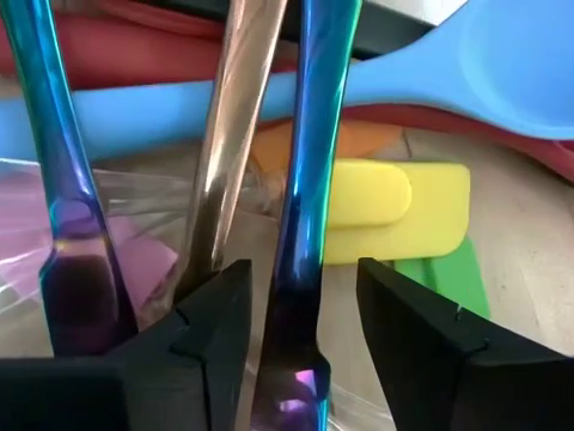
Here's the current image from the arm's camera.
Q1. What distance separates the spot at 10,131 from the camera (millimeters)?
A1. The depth is 96 mm.

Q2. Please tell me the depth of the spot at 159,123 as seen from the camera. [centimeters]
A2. Looks like 10.3 cm.

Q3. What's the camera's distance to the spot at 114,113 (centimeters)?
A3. The depth is 10.1 cm.

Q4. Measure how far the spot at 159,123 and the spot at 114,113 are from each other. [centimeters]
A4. Around 1.2 cm, point to point.

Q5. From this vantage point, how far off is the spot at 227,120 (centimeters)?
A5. Estimated at 9.9 cm.

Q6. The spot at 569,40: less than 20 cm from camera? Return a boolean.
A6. true

